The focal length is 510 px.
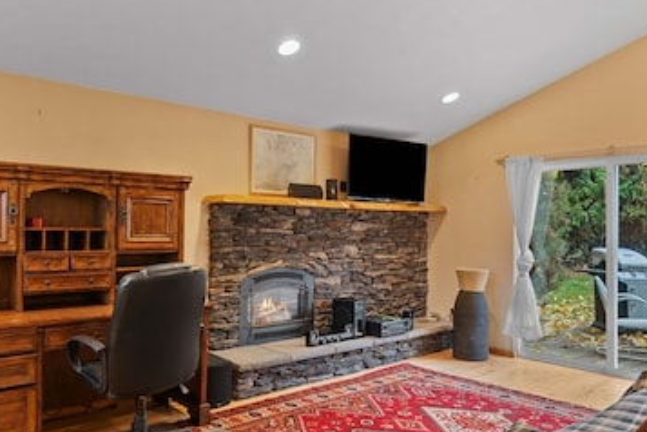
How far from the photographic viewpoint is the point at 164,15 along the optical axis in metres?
2.97

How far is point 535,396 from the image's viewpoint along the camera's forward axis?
4.10 m

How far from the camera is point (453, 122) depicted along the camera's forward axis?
5517mm

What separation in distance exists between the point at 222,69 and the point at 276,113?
35.1 inches

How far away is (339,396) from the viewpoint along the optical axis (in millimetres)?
3892

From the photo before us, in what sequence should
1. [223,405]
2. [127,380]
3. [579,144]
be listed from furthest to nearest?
[579,144] > [223,405] > [127,380]

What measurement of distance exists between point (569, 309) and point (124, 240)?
4.30 m

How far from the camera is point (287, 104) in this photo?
4341 mm

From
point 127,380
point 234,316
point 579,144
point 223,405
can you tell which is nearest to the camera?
point 127,380

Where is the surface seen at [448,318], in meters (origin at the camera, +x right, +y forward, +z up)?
(1.35, 5.77, -1.14)

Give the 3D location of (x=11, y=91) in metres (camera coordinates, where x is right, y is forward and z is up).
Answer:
(-2.00, 3.07, 0.79)

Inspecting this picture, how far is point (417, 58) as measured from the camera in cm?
413

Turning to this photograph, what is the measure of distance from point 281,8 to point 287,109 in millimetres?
1304

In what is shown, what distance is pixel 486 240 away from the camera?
18.3 ft

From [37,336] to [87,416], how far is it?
99 centimetres

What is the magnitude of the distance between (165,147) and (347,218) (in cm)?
209

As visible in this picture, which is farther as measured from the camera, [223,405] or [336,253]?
[336,253]

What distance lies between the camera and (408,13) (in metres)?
3.56

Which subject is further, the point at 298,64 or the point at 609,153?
the point at 609,153

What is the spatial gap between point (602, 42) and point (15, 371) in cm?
511

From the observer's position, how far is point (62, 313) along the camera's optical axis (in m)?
2.88

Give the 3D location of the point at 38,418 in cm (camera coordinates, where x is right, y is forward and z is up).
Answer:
(-155, 261, -110)
